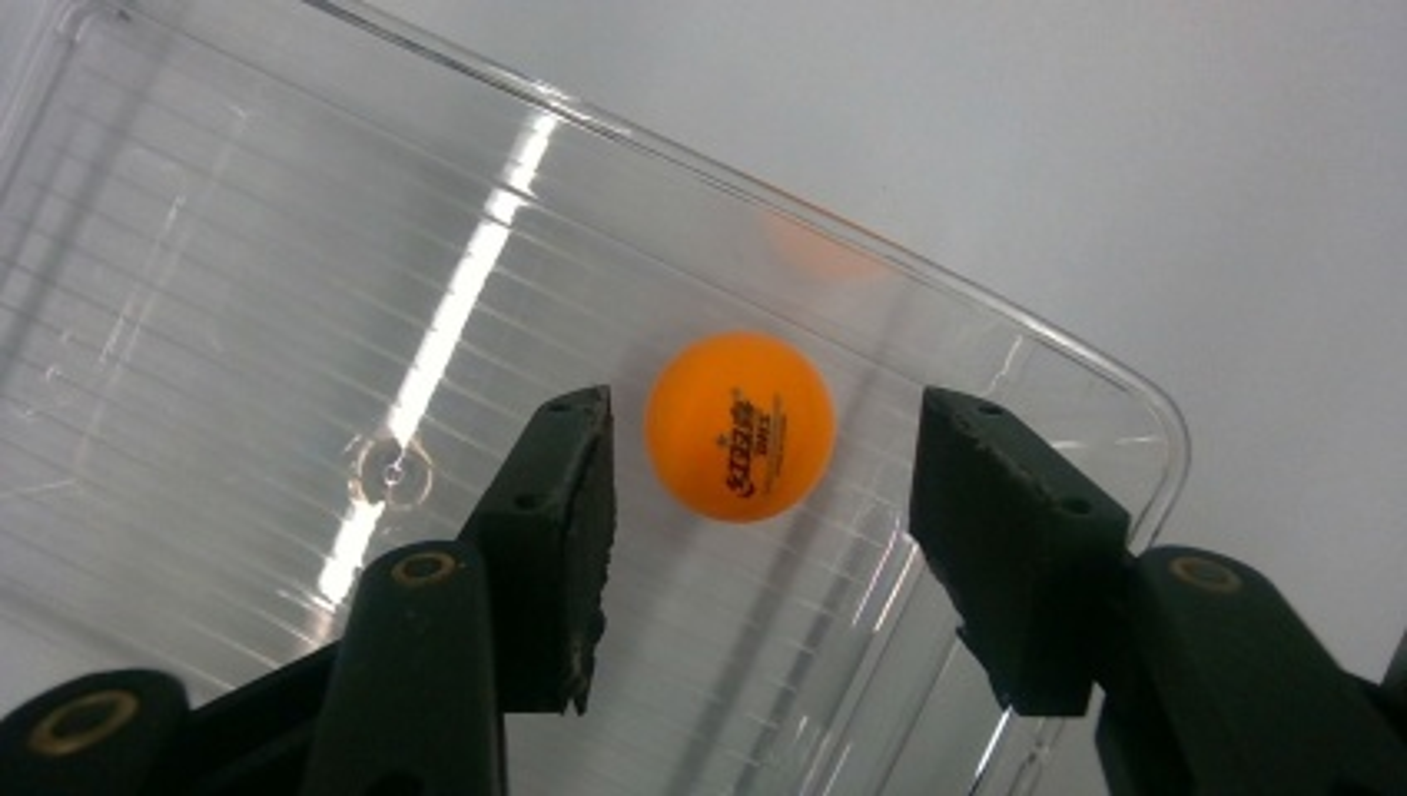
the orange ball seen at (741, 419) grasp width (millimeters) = 36
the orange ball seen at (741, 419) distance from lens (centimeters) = 13
